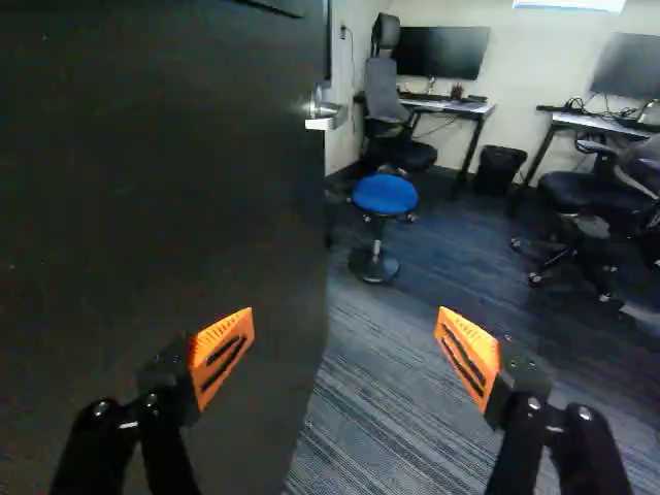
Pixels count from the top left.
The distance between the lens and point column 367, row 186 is 1.26 meters.
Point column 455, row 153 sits 2.65 meters from the camera.
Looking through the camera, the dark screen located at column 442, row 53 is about 2.11 meters away.
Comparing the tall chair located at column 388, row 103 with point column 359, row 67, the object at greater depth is point column 359, row 67.
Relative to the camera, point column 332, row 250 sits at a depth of 1.72 meters.
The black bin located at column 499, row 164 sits 2.26 meters from the camera.
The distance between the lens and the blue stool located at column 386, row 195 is 1.21 meters.
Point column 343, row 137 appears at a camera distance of 2.51 meters.
